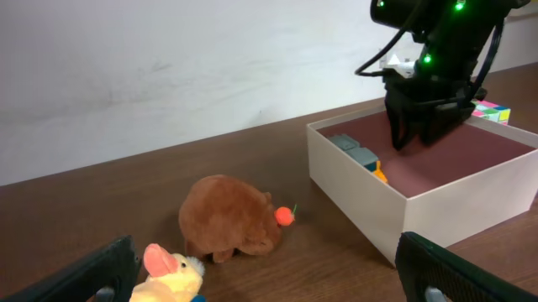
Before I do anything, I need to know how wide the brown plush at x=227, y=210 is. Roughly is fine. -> 10 centimetres
